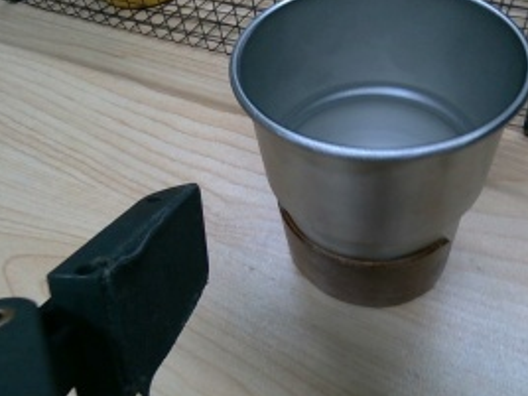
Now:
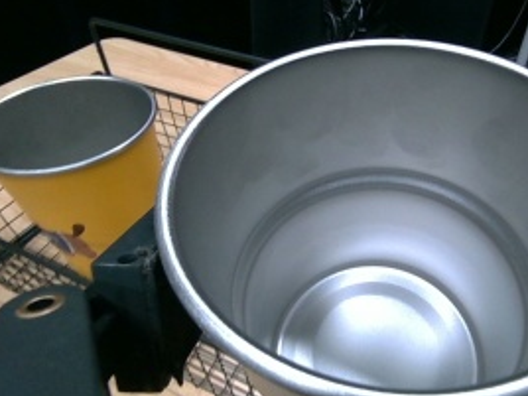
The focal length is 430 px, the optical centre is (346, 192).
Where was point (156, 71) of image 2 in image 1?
out of view
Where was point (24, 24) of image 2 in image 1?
out of view
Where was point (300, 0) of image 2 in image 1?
out of view
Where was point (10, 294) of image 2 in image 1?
[40, 13]
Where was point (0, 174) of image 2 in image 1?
out of view
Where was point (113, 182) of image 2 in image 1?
out of view
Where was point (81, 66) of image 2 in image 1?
out of view
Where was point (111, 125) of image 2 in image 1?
out of view
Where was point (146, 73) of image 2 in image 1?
out of view
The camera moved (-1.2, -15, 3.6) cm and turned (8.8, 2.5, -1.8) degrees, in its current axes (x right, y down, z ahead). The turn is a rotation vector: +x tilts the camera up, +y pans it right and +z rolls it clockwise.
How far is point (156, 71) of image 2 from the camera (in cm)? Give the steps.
Same point in image 1: out of view, so can't triangulate
Depth: about 47.7 cm
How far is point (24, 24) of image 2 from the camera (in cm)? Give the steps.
Same point in image 1: out of view, so can't triangulate
Depth: about 108.3 cm
